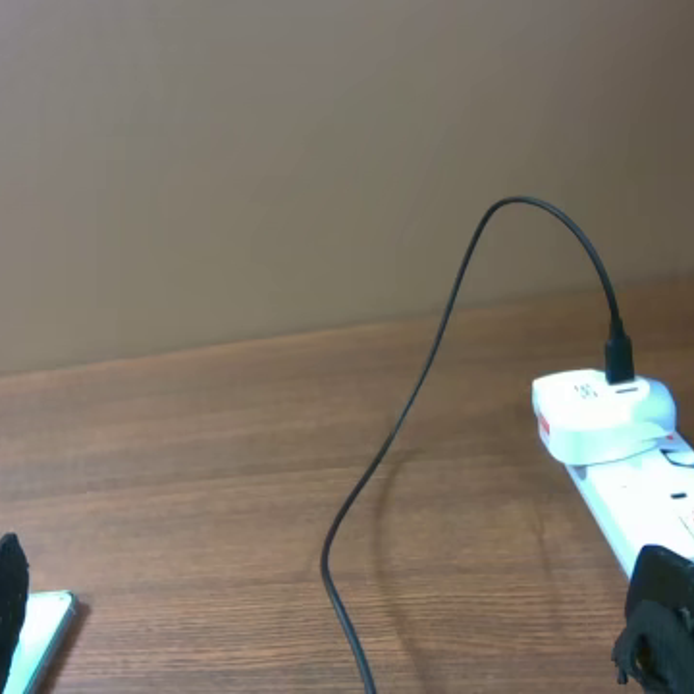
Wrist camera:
> Can you tell me the distance from the gripper's fingers to the white plug adapter located at (606, 421) in cm?
I estimate 27.6 cm.
> Say how far the tool tip is from the phone. Answer in cm.
I estimate 31.6 cm.
